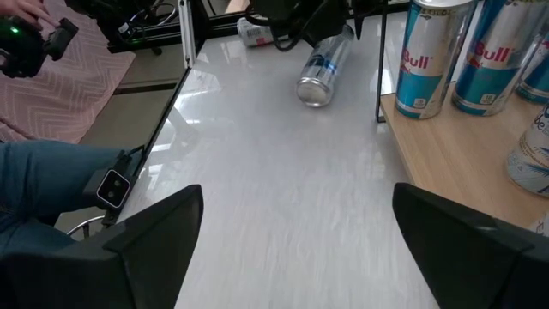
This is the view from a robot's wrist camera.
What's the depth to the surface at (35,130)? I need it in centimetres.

Around 167.4 cm.

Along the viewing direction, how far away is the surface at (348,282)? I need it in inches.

It's 11.0 in away.

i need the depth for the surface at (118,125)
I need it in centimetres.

Close to 183.6 cm.

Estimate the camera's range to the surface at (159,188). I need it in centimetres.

Estimated at 41.5 cm.

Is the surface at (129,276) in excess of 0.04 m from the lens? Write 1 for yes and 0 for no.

1

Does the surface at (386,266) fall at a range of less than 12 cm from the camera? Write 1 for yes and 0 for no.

0

